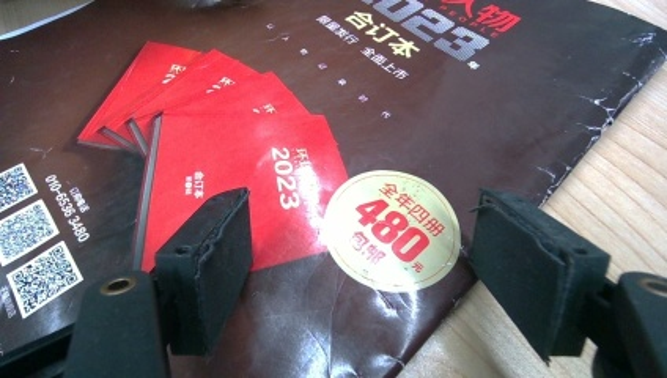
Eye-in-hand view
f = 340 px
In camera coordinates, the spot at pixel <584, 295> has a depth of 6.1 cm.
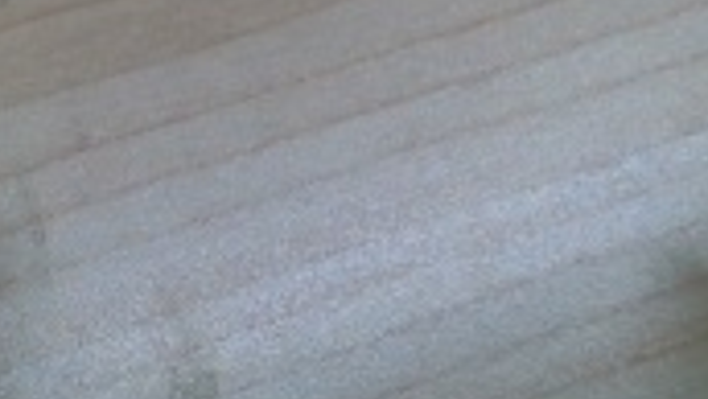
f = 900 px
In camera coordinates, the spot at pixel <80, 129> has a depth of 10.5 cm.
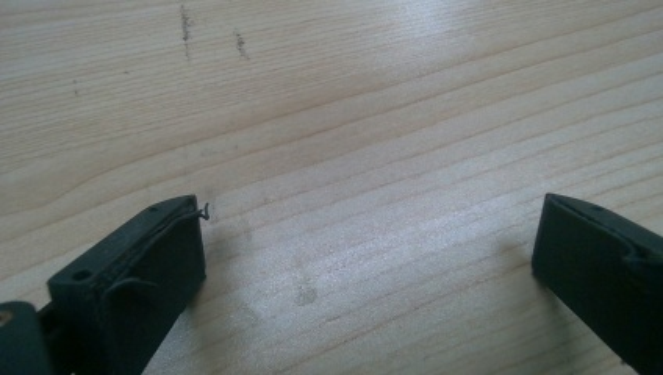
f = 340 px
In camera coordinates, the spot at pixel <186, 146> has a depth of 11.7 cm.
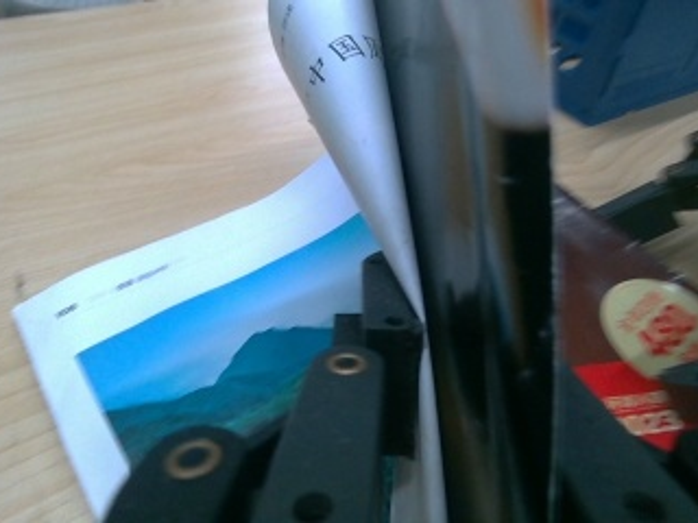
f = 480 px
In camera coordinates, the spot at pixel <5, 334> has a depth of 18.3 cm.
